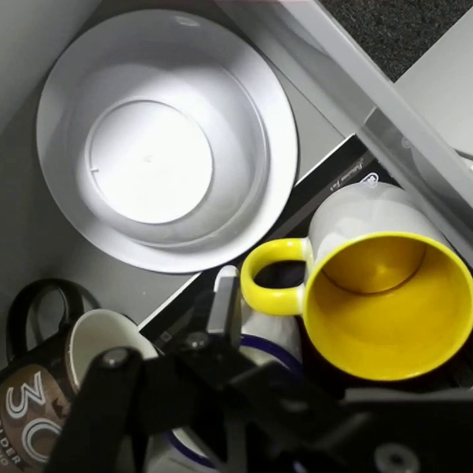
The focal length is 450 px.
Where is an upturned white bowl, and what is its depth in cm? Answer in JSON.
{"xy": [148, 161], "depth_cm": 24.9}
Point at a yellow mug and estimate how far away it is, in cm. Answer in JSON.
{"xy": [391, 315], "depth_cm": 27.5}
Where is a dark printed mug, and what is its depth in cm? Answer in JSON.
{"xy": [16, 406], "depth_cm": 26.3}
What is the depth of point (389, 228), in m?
0.210
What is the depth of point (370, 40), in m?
0.929
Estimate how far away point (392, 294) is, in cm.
29.4
